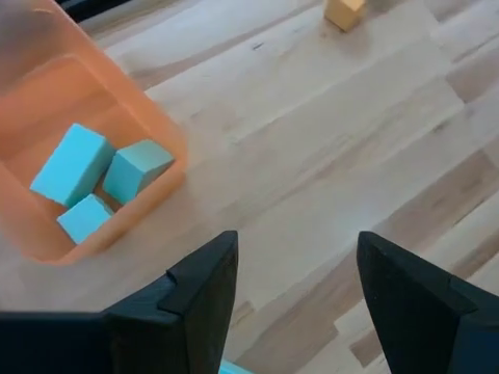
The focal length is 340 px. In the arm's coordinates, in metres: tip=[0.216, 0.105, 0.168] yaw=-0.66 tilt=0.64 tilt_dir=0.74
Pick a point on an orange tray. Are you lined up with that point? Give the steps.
Orange tray: at (36, 125)
Where the gripper would land if lowered straight down: (258, 272)
Gap right in the picture ~ -0.198 m
Gap up in the picture ~ 0.125 m
Picture right, in the arm's axes = (cos(yaw), sin(yaw)) = (cos(-0.66), sin(-0.66)) = (0.790, -0.613)
Picture up, in the arm's axes = (-sin(yaw), cos(yaw)) = (0.613, 0.790)
Move = gap right * picture right + gap up * picture up = -0.198 * (0.790, -0.613) + 0.125 * (0.613, 0.790) = (-0.080, 0.220) m
Goal = tip + move = (0.216, 0.105) + (-0.080, 0.220) = (0.136, 0.325) m
Length of the move = sqrt((-0.080)**2 + 0.220**2) = 0.234 m
Lined up (within 0.02 m)? 0.234 >= 0.02, so no
